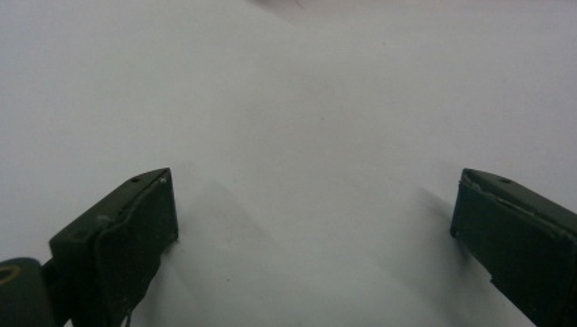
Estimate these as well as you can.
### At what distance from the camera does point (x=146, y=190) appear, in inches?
I'd say 3.0 in.

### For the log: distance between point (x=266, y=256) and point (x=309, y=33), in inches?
Just about 4.6 in.

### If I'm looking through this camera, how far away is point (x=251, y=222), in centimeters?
I'd say 11.4 cm.

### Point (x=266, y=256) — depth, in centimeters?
Roughly 10.9 cm from the viewpoint.

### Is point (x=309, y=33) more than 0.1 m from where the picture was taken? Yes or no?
Yes

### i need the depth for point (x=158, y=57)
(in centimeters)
14.8 cm.

